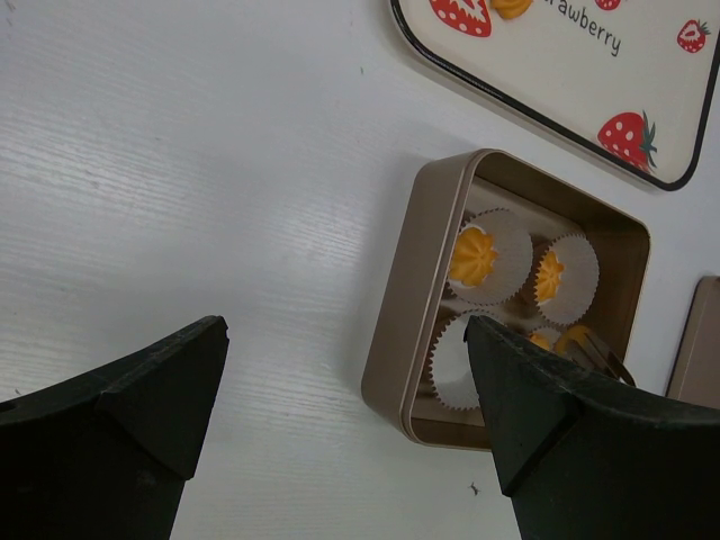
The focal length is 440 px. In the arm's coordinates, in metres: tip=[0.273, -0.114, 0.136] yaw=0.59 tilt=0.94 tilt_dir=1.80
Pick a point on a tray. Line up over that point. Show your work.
Tray: at (619, 79)
Where the gripper would land: (261, 297)
Error right in the picture ≈ 0.312 m
Error up in the picture ≈ 0.181 m
Picture right, in the arm's axes = (cos(yaw), sin(yaw)) = (cos(0.59), sin(0.59)) = (0.831, 0.556)
Picture up, in the arm's axes = (-sin(yaw), cos(yaw)) = (-0.556, 0.831)
Move = error right × picture right + error up × picture up = 0.312 × (0.831, 0.556) + 0.181 × (-0.556, 0.831) = (0.159, 0.324) m
Goal = tip + move = (0.273, -0.114) + (0.159, 0.324) = (0.432, 0.210) m
Length of the move = √(0.159² + 0.324²) = 0.361 m
Lined up before moving (within 0.02 m)? 0.361 ≥ 0.02, so no
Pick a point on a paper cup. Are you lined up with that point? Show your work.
Paper cup: at (574, 252)
Where the gripper would land: (261, 297)
Error right in the picture ≈ 0.244 m
Error up in the picture ≈ 0.028 m
Picture right, in the arm's axes = (cos(yaw), sin(yaw)) = (cos(0.59), sin(0.59)) = (0.831, 0.556)
Picture up, in the arm's axes = (-sin(yaw), cos(yaw)) = (-0.556, 0.831)
Move = error right × picture right + error up × picture up = 0.244 × (0.831, 0.556) + 0.028 × (-0.556, 0.831) = (0.187, 0.159) m
Goal = tip + move = (0.273, -0.114) + (0.187, 0.159) = (0.460, 0.045) m
Length of the move = √(0.187² + 0.159²) = 0.245 m
Lined up (within 0.02 m)? 0.245 ≥ 0.02, so no
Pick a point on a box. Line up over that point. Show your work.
Box: at (458, 186)
Where the gripper would land: (261, 297)
Error right in the picture ≈ 0.105 m
Error up in the picture ≈ 0.066 m
Picture right, in the arm's axes = (cos(yaw), sin(yaw)) = (cos(0.59), sin(0.59)) = (0.831, 0.556)
Picture up, in the arm's axes = (-sin(yaw), cos(yaw)) = (-0.556, 0.831)
Move = error right × picture right + error up × picture up = 0.105 × (0.831, 0.556) + 0.066 × (-0.556, 0.831) = (0.051, 0.113) m
Goal = tip + move = (0.273, -0.114) + (0.051, 0.113) = (0.324, -0.001) m
Length of the move = √(0.051² + 0.113²) = 0.124 m
Lined up before moving (within 0.02 m)? 0.124 ≥ 0.02, so no
